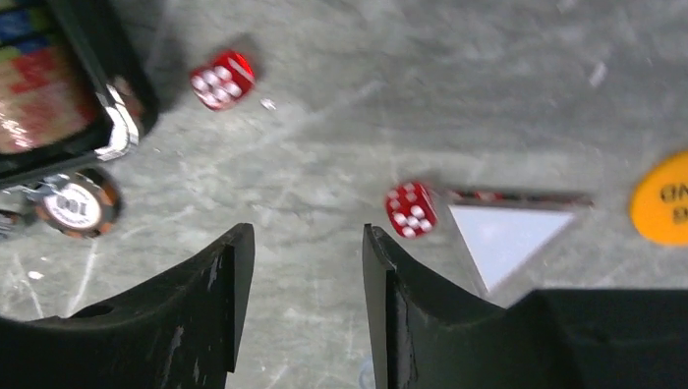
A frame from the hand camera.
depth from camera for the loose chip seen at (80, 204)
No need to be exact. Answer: 0.20 m
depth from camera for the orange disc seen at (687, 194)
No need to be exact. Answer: 0.19 m
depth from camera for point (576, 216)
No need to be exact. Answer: 0.19 m
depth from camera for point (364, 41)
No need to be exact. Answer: 0.16 m
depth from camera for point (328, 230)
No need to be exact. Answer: 0.21 m
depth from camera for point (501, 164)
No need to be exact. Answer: 0.19 m
